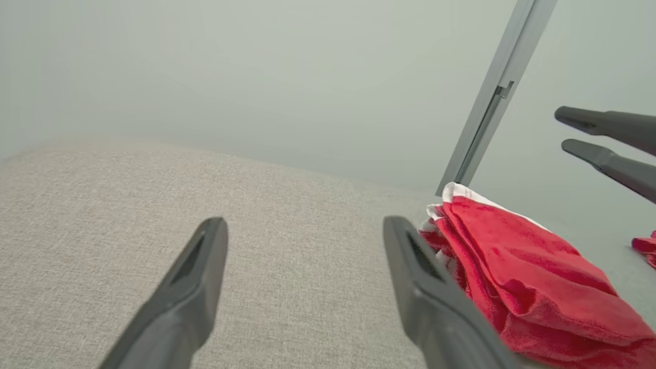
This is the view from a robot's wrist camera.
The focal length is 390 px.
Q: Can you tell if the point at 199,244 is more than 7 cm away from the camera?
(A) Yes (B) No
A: A
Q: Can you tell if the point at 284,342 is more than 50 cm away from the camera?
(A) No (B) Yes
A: A
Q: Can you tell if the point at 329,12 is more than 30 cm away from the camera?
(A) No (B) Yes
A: B
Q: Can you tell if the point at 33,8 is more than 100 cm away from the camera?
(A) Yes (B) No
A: B
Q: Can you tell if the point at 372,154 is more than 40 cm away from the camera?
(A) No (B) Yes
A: B
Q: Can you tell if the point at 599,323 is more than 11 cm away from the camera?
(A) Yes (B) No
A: A
